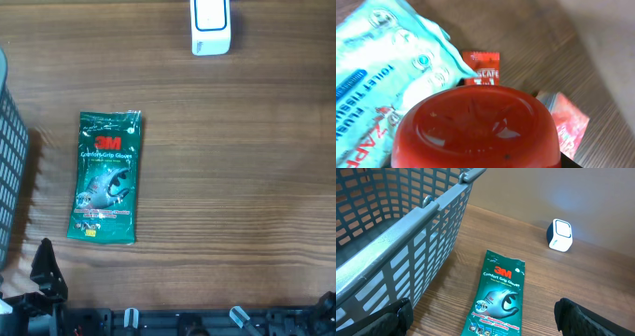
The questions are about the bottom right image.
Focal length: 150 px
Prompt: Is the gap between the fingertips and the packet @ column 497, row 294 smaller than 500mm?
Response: yes

